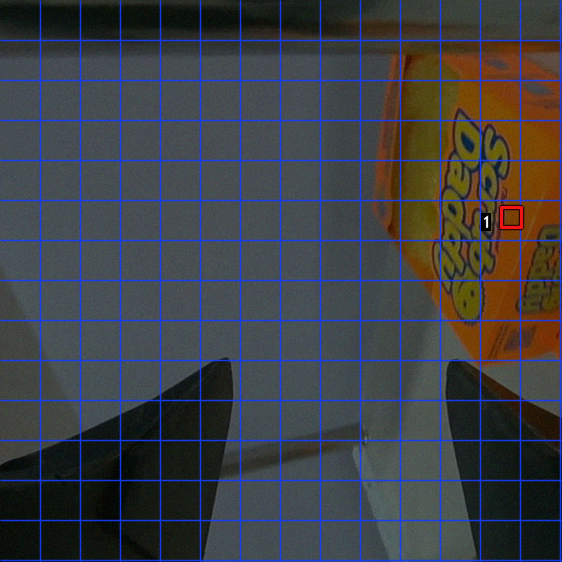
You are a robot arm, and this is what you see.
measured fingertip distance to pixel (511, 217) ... 87 millimetres
